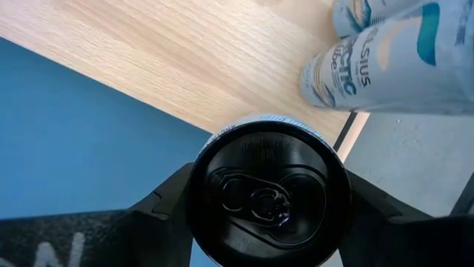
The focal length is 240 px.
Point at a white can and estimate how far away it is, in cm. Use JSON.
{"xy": [397, 69], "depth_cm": 11.1}
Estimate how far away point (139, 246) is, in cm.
4.6
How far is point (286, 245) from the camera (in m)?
0.077
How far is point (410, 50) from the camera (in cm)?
10.3
